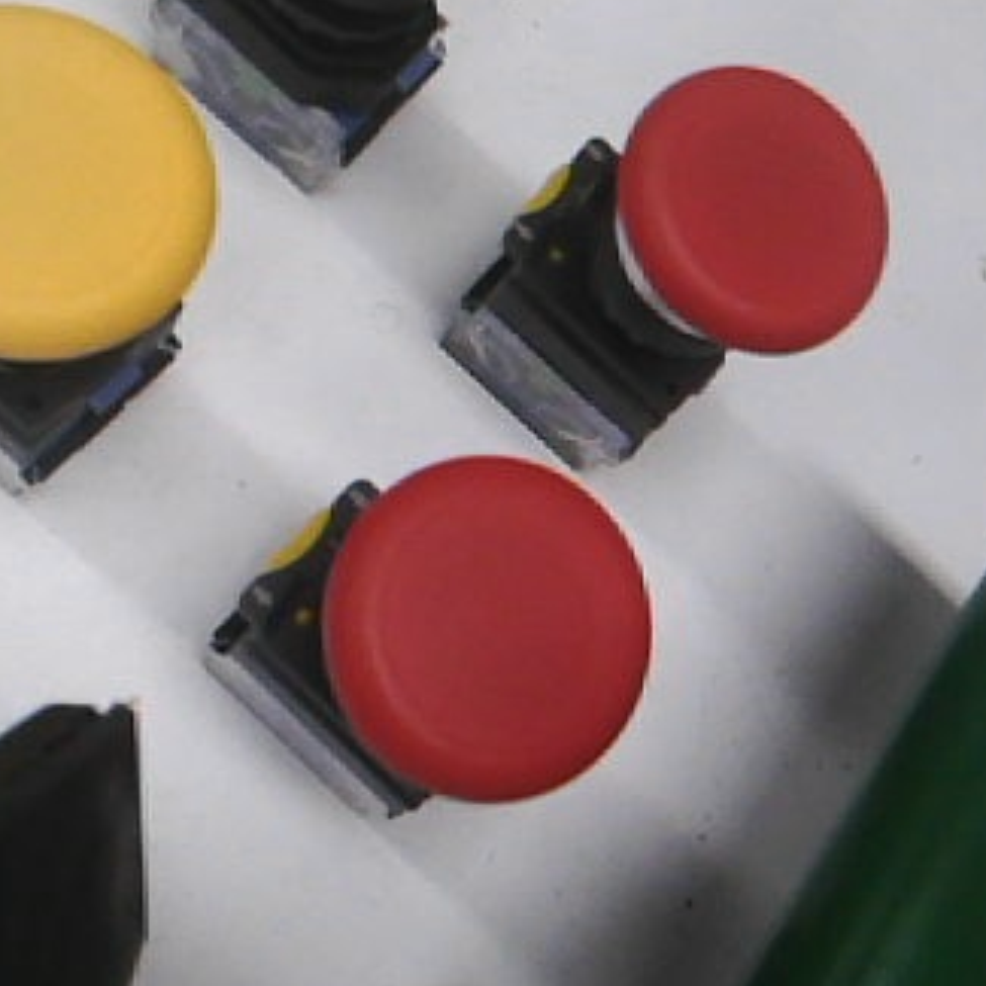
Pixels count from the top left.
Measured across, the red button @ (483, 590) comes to 3.7 cm.
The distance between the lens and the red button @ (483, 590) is 16.5 cm.
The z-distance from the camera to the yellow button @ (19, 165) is 15.4 cm.
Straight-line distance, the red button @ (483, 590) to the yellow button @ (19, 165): 6.6 cm.
